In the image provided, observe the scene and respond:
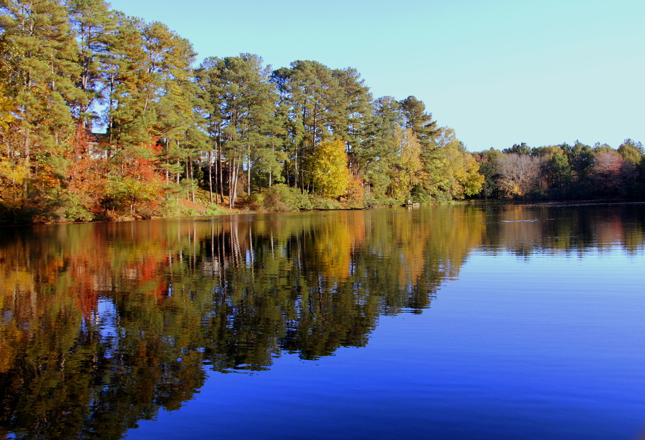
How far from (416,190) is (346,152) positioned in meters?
15.6

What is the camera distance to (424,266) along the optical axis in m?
12.4

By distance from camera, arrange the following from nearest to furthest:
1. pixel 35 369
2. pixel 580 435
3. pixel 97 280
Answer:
1. pixel 580 435
2. pixel 35 369
3. pixel 97 280

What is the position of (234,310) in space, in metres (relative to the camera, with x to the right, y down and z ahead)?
(-1.37, 1.41, 8.06)

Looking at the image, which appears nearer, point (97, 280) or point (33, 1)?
point (97, 280)

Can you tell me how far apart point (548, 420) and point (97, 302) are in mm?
7261

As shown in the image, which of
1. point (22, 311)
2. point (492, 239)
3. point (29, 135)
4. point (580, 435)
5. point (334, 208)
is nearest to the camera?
point (580, 435)

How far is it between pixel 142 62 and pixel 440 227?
93.6 feet

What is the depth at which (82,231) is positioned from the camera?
88.4ft

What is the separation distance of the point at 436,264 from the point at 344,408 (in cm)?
873

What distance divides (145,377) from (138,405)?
61 centimetres

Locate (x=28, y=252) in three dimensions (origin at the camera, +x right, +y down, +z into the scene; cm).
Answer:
(-961, 106, 1691)

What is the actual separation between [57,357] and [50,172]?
32.2 metres

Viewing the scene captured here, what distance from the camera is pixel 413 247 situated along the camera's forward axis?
1670cm

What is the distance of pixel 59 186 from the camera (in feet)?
113

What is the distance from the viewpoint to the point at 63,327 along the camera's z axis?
23.4 ft

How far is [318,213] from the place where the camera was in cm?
4938

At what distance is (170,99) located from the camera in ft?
144

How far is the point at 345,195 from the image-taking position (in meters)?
64.1

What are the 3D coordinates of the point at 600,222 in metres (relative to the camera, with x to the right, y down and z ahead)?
(14.35, 0.11, 26.69)

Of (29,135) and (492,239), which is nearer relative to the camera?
(492,239)

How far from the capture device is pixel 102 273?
39.5 feet

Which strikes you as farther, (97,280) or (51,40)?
(51,40)
